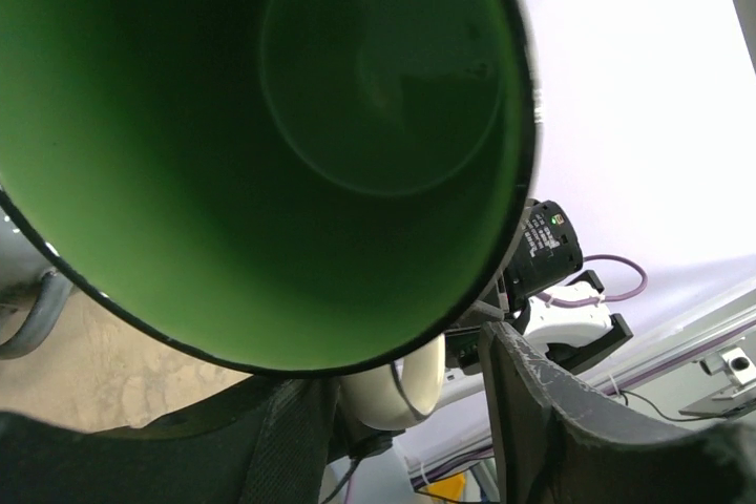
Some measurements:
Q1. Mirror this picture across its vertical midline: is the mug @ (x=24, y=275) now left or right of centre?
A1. right

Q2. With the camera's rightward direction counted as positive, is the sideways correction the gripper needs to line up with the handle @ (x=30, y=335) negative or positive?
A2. negative

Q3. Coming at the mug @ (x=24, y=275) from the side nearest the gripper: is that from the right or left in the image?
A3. right

